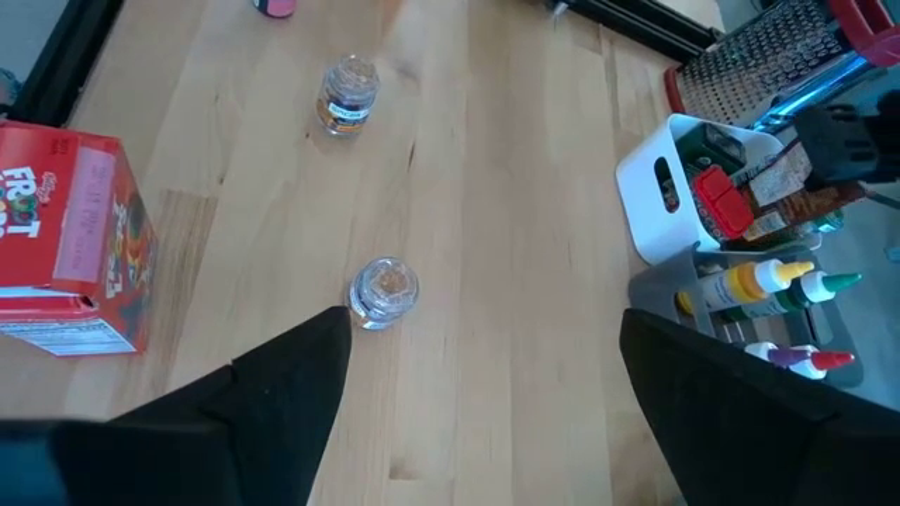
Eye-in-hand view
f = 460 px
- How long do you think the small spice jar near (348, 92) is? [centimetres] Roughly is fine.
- Somewhere around 6 centimetres.
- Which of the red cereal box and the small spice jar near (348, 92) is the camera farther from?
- That's the small spice jar.
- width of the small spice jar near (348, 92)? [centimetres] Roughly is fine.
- Around 4 centimetres, I'd say.
